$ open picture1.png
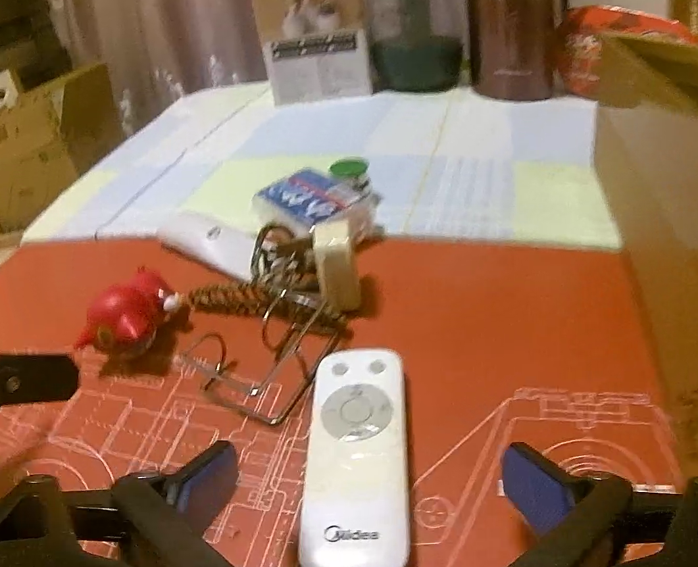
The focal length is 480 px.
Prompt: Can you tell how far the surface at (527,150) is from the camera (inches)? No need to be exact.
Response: 17 in

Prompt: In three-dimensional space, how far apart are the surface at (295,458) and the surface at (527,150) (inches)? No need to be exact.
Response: 14 in

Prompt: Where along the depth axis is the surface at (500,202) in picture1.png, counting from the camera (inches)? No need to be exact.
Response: 14 in

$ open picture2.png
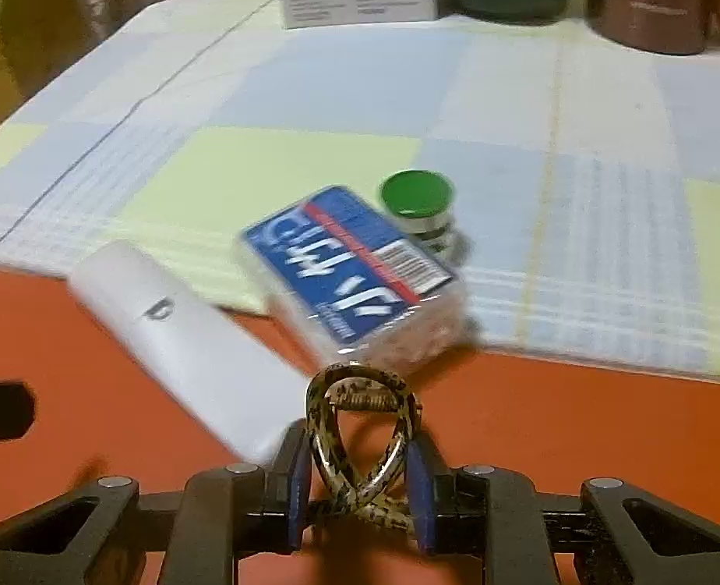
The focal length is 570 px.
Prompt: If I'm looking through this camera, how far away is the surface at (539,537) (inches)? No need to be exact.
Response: 3 in

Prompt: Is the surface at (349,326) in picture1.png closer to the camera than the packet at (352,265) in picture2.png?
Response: No

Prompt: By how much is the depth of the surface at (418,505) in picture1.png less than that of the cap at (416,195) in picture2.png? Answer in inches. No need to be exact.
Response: 2 in

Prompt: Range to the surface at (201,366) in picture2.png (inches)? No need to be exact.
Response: 8 in

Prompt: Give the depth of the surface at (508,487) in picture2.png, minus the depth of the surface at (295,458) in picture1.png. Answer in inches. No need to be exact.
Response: -5 in

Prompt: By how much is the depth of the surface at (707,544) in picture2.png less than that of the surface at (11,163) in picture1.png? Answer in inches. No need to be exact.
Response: 40 in

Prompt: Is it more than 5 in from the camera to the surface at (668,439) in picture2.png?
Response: Yes

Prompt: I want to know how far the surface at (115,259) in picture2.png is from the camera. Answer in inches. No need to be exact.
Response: 10 in

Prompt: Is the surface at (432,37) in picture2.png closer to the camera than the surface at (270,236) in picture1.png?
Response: No

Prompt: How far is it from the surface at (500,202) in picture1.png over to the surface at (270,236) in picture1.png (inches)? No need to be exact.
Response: 7 in

